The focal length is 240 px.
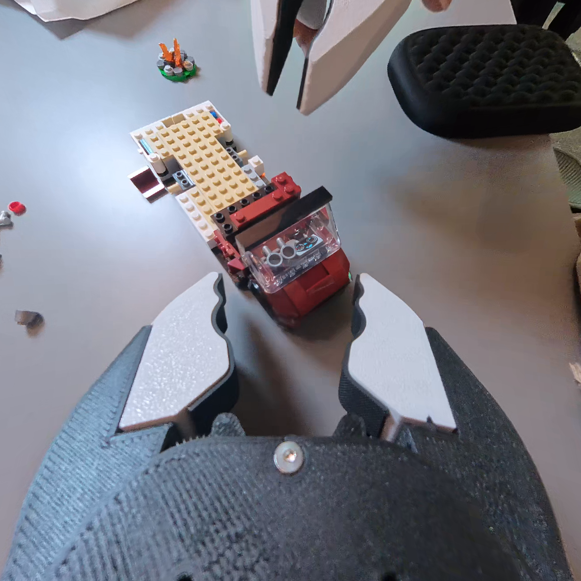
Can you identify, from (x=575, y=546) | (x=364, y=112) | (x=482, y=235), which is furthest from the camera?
(x=364, y=112)

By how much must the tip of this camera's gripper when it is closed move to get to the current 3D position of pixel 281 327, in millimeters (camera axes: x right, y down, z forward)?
(-5, 32, 9)

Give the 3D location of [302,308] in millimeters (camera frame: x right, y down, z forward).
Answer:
(6, 9, 123)

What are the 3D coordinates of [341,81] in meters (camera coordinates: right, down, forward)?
(0.023, -0.094, 0.110)

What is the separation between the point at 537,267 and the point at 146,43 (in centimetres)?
39.2

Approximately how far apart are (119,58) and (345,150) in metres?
0.229

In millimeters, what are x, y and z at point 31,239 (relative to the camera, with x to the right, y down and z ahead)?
(-174, -34, 163)

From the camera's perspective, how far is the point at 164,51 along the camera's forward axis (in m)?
0.211

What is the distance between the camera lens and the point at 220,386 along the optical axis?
68 millimetres

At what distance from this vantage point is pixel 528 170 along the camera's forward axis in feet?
0.675

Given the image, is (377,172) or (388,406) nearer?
(388,406)

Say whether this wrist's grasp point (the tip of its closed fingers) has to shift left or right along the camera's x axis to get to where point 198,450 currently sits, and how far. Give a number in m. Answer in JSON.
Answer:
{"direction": "left", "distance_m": 0.019}

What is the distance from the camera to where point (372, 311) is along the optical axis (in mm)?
97

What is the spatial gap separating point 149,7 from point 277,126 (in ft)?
0.692

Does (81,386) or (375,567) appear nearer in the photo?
(375,567)

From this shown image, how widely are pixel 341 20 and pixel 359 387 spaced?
13.5 centimetres

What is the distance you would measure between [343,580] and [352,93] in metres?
0.301

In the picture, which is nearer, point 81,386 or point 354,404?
point 354,404

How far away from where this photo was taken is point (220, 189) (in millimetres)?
160

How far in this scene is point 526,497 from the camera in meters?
0.048

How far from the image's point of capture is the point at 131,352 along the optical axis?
0.078m

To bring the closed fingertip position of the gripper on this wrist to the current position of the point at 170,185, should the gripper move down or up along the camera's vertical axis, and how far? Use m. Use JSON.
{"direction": "up", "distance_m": 0.069}

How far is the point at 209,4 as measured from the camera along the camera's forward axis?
0.860 ft

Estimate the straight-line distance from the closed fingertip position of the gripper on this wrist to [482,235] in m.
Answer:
0.152

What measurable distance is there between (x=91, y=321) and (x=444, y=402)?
18.3 centimetres

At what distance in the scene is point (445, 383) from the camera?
69 mm

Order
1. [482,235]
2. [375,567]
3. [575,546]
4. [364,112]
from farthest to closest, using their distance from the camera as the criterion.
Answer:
[364,112] → [482,235] → [575,546] → [375,567]
